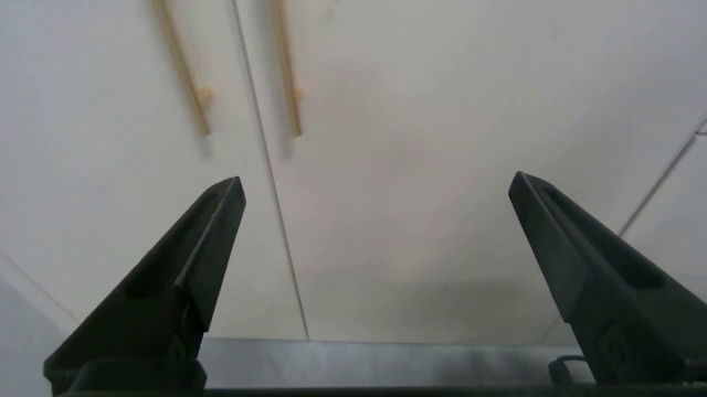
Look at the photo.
What's the distance from my viewpoint to the spot at 185,22? Reply in plain English.
=> The camera is separated from the spot at 185,22 by 271 millimeters.
Depth difference? the spot at 415,226 vs. the spot at 471,60. Reply in plain English.
=> Taking the spot at 471,60 as the reference, the spot at 415,226 is farther away by 143 millimeters.
what depth is the spot at 24,125 at
Reply in plain English.
=> The camera is separated from the spot at 24,125 by 338 millimeters.
Depth ordering question: the spot at 597,203 in front of the spot at 533,354 relative to the camera? Answer yes or no.
=> Yes
From this vantage point, how far off is the spot at 636,192? Reply in plain English.
=> From the lens, the spot at 636,192 is about 381 millimeters away.
I'm wondering how far the spot at 471,60 is from the spot at 185,22. Reply in plain English.
=> distance from the spot at 185,22 to the spot at 471,60 is roughly 222 millimeters
